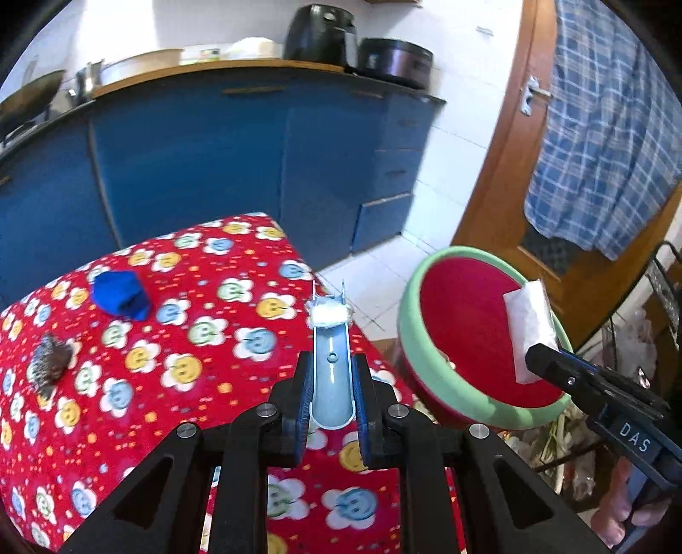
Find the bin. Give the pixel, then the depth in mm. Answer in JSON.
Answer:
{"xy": [465, 324], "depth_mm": 391}

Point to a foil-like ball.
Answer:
(49,362)

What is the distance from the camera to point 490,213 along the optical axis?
0.96 metres

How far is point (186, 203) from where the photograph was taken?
528 millimetres

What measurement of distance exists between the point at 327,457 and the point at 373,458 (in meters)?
0.13

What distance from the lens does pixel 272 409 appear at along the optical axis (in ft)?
0.25

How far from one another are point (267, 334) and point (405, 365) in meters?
0.14

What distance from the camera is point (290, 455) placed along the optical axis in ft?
0.21

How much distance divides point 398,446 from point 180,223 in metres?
0.66

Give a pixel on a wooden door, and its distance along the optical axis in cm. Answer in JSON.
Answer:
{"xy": [512, 179], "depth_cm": 81.6}

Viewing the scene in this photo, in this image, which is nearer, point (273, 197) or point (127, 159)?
point (127, 159)

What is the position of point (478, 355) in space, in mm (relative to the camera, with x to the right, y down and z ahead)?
(245, 109, 394)

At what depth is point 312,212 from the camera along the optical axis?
857 millimetres

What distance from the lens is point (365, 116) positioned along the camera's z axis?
2.355 ft

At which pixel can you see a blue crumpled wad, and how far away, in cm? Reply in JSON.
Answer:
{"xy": [122, 294], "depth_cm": 20.1}

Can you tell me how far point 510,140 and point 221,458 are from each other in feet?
3.89

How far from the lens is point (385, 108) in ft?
2.42

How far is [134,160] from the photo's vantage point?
36.7 cm

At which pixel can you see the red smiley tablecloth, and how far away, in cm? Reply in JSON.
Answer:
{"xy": [179, 384], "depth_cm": 18.6}

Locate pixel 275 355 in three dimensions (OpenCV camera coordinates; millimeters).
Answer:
(-52, 56, 222)

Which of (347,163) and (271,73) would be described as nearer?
(271,73)

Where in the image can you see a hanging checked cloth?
[597, 128]

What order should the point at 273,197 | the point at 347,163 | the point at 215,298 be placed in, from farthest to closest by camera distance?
the point at 347,163 → the point at 273,197 → the point at 215,298
